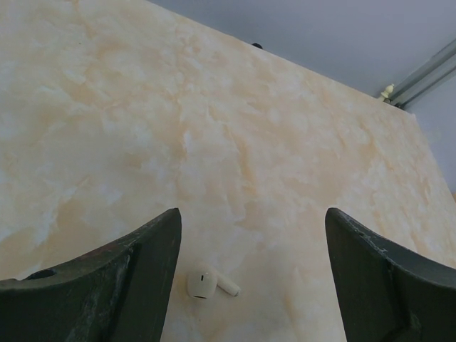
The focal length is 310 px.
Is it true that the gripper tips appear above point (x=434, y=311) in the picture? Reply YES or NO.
YES.
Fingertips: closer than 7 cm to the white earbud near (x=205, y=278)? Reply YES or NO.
YES.
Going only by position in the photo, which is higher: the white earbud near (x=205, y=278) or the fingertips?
The fingertips.
